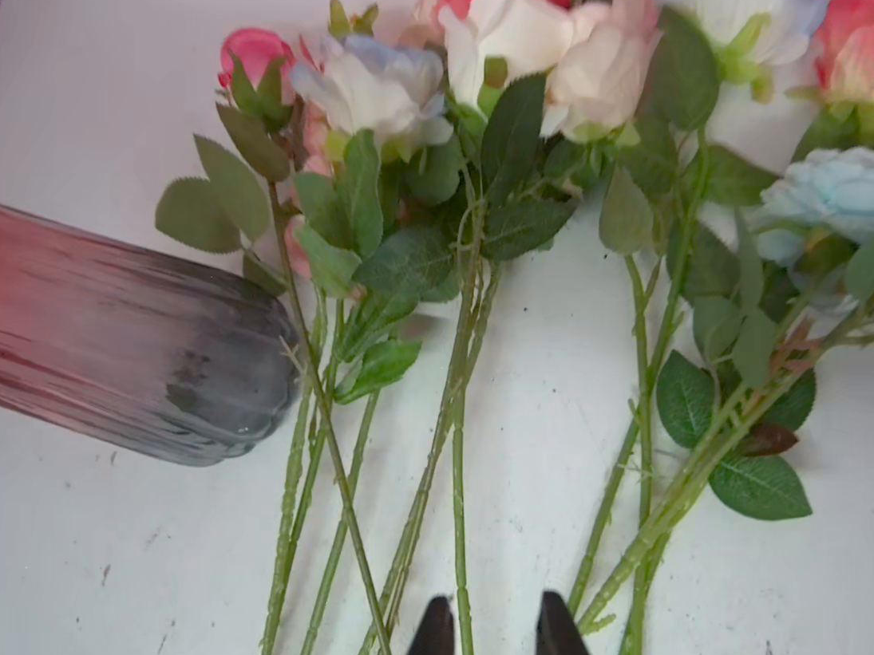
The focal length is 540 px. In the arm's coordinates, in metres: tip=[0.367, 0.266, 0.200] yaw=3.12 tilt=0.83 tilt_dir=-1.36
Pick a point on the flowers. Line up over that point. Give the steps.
Flowers: at (578, 64)
Where the gripper would land: (572, 555)
Offset right in the image ≈ 0.022 m
Offset up in the image ≈ 0.193 m
Image right, in the arm's axes = (cos(yaw), sin(yaw)) = (cos(3.12), sin(3.12)) = (-1.000, 0.022)
Image up, in the arm's axes = (-sin(yaw), cos(yaw)) = (-0.022, -1.000)
Move = offset right · image right + offset up · image up = 0.022 · (-1.000, 0.022) + 0.193 · (-0.022, -1.000) = (-0.026, -0.193) m
New position = tip + move = (0.367, 0.266) + (-0.026, -0.193) = (0.341, 0.073) m
Distance to move = √((-0.026)² + (-0.193)²) = 0.195 m
Lined up already (within 0.02 m)? 0.195 ≥ 0.02, so no
